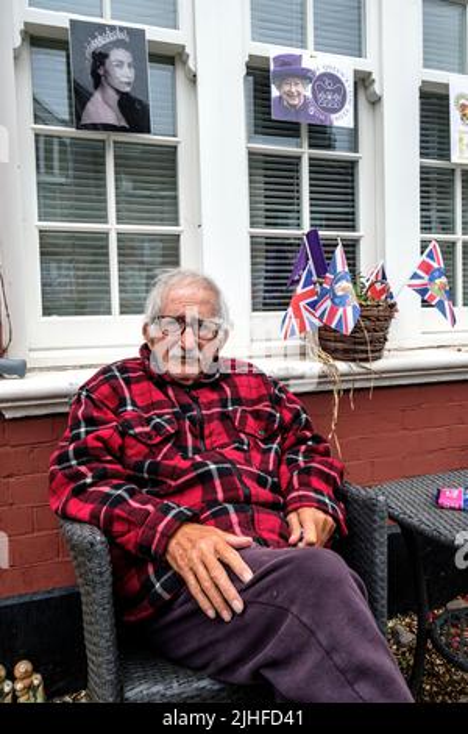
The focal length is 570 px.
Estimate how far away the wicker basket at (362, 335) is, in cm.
218.8
